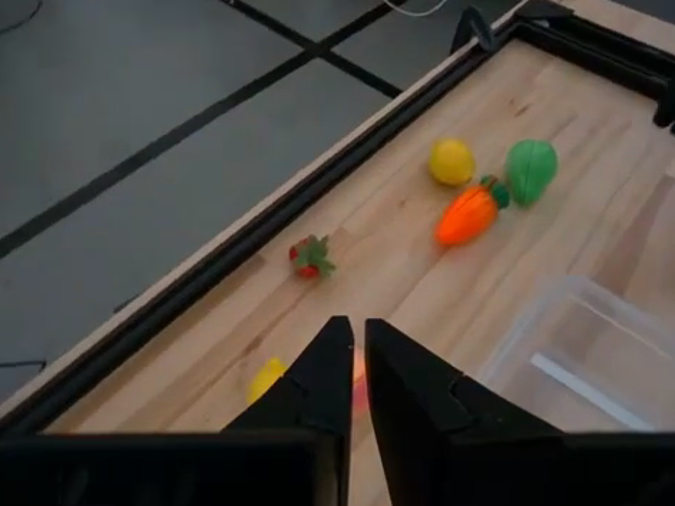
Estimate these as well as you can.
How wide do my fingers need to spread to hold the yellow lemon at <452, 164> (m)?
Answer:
Roughly 0.045 metres
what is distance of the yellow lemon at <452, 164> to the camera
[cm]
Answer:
Roughly 46.2 centimetres
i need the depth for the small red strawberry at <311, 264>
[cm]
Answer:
Roughly 40.5 centimetres
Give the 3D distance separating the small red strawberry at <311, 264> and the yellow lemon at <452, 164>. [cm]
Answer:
Roughly 18.0 centimetres
